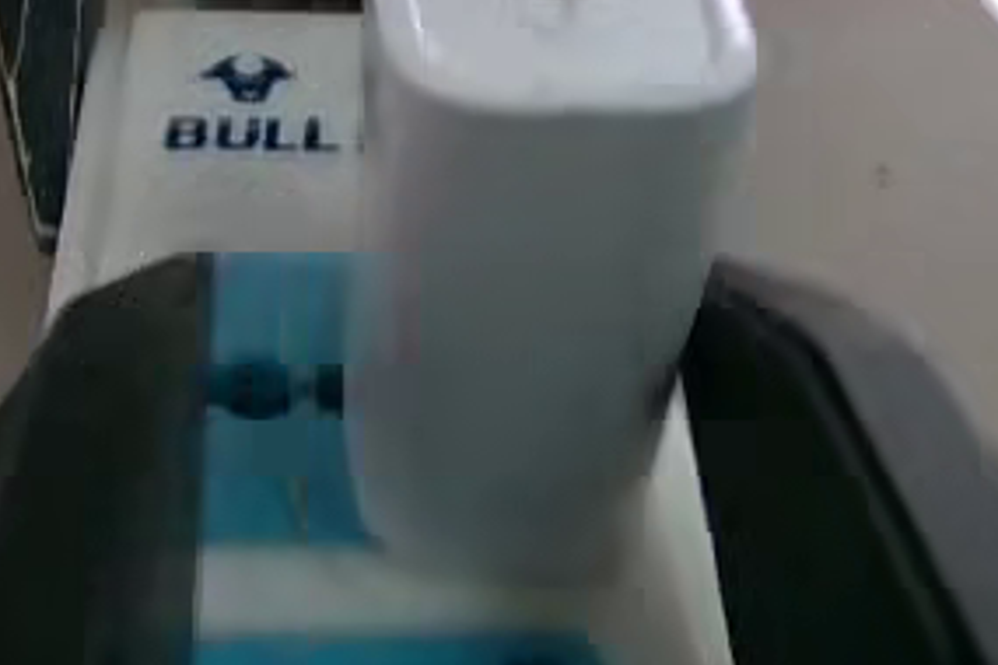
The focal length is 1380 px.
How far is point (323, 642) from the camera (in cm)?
10.2
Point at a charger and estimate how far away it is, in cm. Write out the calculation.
Position in the image: (534, 176)
Edge pixels: (360, 186), (721, 201)
Apparent size = √((721 − 360)² + (201 − 186)²) = 361 px
True size ≈ 2.3 cm
Depth = focal length × true size ÷ apparent size = 1380 × 2.3 ÷ 361 = 8.8 cm
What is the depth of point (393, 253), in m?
0.090
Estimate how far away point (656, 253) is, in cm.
8.5
